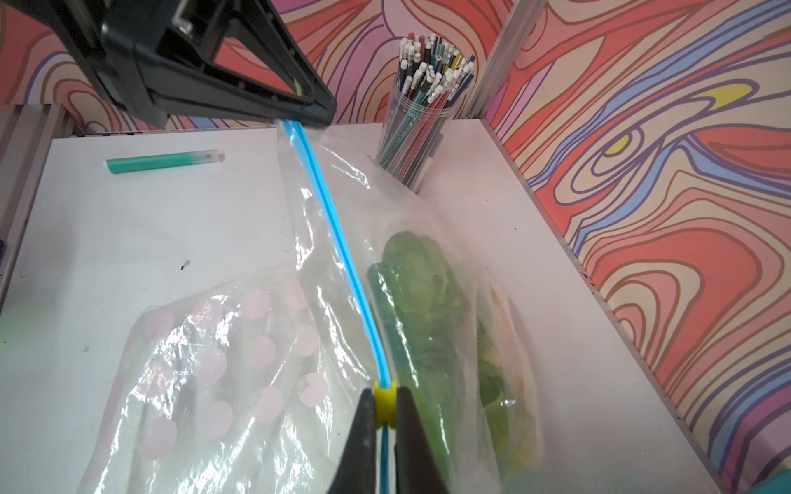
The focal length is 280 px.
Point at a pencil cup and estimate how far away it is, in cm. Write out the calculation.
Position in the image: (410, 138)
Endpoints: (384, 125), (434, 148)
Size in the image = sqrt((434 - 384)^2 + (148 - 125)^2) = 55 px
True size ≈ 7.5 cm
Distance from the camera = focal length * true size / size in the image = 280 * 7.5 / 55 = 38.2 cm
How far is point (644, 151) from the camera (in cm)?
38.1
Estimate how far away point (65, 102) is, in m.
0.388
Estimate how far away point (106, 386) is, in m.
0.256
